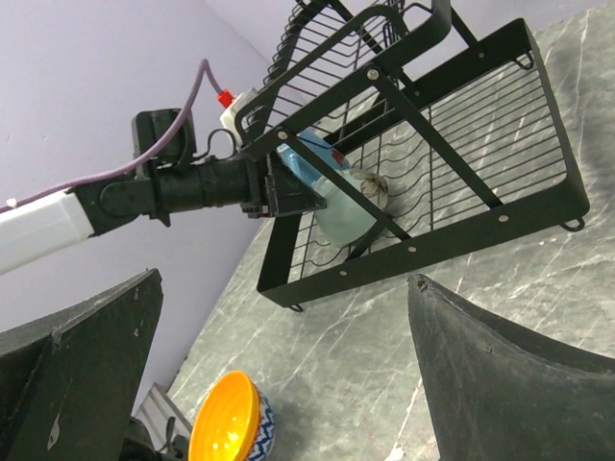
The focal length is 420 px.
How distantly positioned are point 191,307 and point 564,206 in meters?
0.703

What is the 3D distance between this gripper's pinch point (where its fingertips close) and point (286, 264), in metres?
0.503

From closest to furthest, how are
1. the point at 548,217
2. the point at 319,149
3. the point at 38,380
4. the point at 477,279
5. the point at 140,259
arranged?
the point at 38,380 < the point at 548,217 < the point at 477,279 < the point at 319,149 < the point at 140,259

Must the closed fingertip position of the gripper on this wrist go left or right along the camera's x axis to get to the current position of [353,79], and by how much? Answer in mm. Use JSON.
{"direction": "right", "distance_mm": 42}

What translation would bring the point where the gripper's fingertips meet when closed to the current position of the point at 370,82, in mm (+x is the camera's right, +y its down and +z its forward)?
(54, -125, 151)

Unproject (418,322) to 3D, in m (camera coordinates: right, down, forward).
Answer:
(0.036, 0.030, 0.135)

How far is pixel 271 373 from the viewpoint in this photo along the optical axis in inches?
22.92

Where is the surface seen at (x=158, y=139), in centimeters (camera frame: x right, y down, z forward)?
(-16.4, -9.9, 45.1)

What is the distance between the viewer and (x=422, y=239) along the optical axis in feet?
1.391

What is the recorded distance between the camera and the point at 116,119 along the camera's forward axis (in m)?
0.773

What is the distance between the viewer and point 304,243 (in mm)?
673

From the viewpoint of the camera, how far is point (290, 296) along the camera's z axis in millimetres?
568

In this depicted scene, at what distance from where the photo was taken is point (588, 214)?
38.1 cm

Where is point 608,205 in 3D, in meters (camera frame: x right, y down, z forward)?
(0.267, -0.023, 0.373)

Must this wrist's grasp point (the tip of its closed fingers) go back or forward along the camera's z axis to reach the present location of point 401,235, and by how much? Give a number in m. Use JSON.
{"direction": "forward", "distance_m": 0.283}

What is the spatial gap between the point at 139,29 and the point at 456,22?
1.957 feet

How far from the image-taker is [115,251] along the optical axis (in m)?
0.774

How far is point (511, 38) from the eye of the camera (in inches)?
20.46

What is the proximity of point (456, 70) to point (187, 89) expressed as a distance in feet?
1.756

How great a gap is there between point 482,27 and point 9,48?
2.499 feet

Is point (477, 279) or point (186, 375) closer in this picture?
point (477, 279)

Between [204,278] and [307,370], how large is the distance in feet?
1.344

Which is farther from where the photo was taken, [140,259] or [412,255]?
[140,259]

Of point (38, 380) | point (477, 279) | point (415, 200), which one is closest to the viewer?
point (38, 380)

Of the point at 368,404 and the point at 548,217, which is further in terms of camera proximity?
the point at 368,404

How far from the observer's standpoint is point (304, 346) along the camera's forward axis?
1.848 feet

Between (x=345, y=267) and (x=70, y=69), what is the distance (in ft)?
2.036
